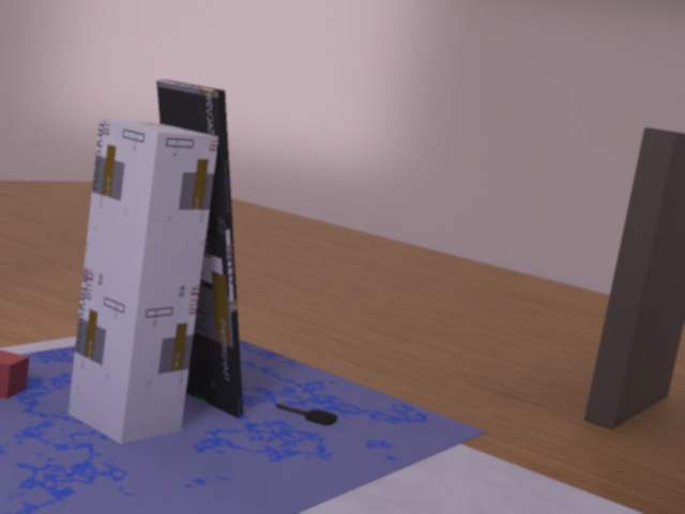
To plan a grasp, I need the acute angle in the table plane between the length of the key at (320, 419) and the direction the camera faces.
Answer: 71°
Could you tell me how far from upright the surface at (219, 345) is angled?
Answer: 14°
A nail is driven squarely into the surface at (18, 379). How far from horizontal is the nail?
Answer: 0°
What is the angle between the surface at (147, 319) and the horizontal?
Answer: 90°
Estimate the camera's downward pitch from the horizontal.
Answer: 10°
